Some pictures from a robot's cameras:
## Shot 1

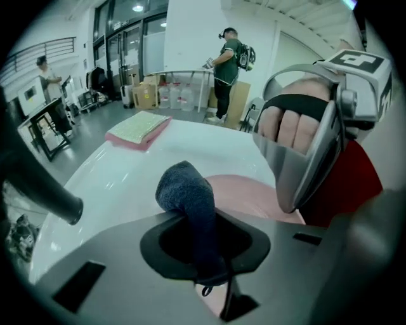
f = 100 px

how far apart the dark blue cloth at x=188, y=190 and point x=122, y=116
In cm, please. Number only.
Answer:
252.1
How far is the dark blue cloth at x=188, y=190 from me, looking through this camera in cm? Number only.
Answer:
9.7
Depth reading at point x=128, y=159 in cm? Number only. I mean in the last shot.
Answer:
15.9
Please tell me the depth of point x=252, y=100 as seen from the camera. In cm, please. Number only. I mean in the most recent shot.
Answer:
192.0
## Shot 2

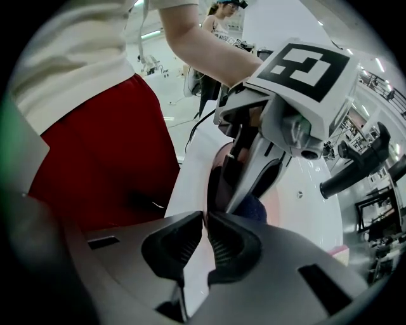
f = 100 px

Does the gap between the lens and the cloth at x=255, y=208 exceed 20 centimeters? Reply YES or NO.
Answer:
NO
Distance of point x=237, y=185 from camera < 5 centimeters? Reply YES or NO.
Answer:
NO
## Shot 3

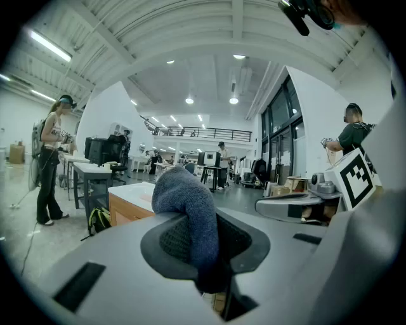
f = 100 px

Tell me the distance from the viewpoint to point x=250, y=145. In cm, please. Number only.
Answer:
613.5
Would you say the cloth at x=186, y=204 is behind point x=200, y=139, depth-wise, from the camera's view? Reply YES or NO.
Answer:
NO
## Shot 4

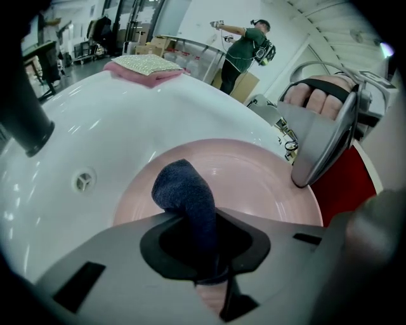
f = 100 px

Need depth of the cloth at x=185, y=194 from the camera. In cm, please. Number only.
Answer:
9.6
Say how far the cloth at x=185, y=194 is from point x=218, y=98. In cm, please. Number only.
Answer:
22.1
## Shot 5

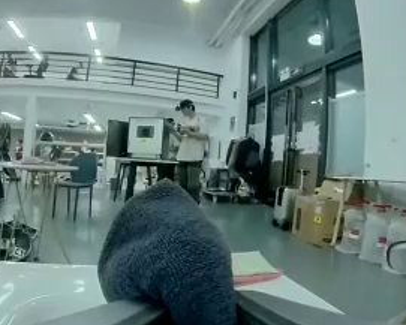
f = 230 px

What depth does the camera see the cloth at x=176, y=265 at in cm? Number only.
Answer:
8.9
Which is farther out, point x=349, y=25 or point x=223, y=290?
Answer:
point x=349, y=25
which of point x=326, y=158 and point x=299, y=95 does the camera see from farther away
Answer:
point x=299, y=95
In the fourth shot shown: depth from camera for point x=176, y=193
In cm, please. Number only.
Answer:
9.9
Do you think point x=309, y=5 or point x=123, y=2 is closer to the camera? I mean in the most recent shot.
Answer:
point x=309, y=5
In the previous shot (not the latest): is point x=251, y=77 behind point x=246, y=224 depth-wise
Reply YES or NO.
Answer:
YES
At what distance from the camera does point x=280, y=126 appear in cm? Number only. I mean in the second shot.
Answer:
7.4
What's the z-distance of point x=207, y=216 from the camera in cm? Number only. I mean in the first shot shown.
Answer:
8.6
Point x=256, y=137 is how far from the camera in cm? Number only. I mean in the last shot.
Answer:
564.2
